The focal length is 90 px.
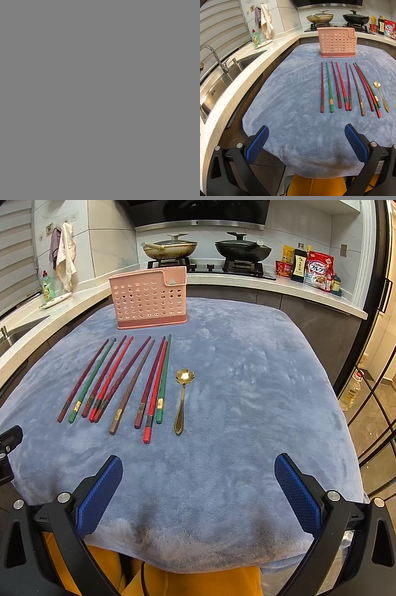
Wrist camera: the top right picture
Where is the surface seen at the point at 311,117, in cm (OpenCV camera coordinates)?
(3.2, 4.7, 21.9)

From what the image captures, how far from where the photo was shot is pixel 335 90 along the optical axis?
0.26m

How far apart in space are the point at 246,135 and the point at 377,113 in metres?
0.46

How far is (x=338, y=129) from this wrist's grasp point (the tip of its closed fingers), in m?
0.10

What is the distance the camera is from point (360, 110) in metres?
0.20

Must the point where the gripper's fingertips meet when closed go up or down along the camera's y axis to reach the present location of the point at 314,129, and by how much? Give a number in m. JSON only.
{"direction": "down", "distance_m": 0.036}

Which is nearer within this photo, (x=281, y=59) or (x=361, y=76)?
(x=361, y=76)

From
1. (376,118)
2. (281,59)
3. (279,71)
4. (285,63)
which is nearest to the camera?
(376,118)

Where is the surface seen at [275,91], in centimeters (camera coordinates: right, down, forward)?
(-7.8, -2.3, 31.4)

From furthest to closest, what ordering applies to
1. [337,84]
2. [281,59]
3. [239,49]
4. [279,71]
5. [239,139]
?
[239,49] > [281,59] > [279,71] > [239,139] > [337,84]

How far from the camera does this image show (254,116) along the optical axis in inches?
10.33

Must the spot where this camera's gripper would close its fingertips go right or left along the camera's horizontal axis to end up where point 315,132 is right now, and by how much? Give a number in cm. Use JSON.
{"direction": "right", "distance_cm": 2.7}

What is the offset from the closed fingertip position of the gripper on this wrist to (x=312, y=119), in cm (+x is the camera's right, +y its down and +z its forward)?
(2.4, 1.5, 8.5)

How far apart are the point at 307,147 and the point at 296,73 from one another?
0.27 m

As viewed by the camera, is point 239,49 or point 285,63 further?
point 239,49

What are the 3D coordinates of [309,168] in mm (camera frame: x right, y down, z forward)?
(21, 152, 155)

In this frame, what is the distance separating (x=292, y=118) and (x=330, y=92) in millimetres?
126

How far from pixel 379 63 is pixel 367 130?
14.65 inches

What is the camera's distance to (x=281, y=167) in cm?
63.3

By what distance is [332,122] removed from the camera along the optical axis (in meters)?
0.20

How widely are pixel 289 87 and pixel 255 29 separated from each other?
3.283ft

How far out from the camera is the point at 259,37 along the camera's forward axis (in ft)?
2.81

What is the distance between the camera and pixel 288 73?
0.37m

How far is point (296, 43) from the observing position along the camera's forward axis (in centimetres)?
70.6

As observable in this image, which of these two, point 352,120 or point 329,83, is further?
point 329,83

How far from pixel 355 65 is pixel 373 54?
0.737ft

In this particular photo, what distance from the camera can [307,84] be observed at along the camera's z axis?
0.976 feet
